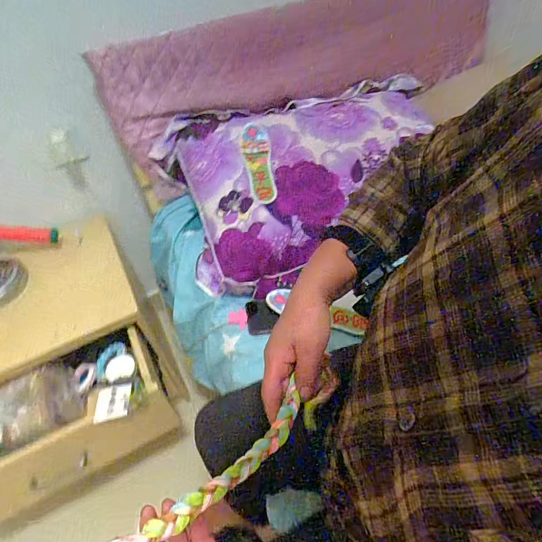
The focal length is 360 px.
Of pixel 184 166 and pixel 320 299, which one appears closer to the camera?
pixel 320 299

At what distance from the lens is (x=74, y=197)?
0.94 metres

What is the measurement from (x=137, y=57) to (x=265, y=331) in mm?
615

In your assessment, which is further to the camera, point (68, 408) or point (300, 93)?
point (300, 93)

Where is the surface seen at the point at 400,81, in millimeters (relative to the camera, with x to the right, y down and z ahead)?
(391, -573, 1097)

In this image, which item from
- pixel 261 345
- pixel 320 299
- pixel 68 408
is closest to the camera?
pixel 320 299

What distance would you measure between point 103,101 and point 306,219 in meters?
0.51

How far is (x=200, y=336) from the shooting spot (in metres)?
0.77

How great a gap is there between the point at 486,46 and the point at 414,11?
37.8 cm

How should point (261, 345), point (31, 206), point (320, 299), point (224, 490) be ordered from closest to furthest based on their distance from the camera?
point (224, 490), point (320, 299), point (261, 345), point (31, 206)

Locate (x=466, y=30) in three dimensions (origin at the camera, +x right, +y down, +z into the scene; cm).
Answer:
(61.3, -75.2, 113.4)

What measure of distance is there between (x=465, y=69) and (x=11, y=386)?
1.54 metres

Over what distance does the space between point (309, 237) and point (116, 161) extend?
51.8 cm

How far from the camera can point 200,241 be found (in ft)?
2.73

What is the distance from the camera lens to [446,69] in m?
1.15

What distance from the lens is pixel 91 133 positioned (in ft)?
2.67

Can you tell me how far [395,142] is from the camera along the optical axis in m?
0.88

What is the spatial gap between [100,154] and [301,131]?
487mm

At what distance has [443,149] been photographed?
35.1 centimetres

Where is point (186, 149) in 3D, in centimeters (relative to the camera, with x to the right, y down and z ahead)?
(-19.7, -28.5, 84.6)

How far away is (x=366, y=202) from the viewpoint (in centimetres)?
38.6

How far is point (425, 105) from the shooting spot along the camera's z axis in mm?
1190

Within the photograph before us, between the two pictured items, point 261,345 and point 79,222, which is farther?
point 79,222
